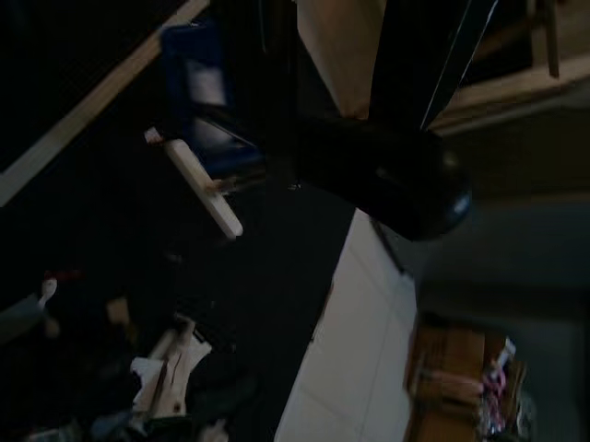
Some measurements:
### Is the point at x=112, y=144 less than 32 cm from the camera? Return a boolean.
false

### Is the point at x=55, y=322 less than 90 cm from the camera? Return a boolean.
true

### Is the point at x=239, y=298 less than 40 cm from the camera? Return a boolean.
false

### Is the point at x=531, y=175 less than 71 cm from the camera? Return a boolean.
false

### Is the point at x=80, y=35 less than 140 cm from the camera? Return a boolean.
true

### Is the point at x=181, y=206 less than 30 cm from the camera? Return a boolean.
false

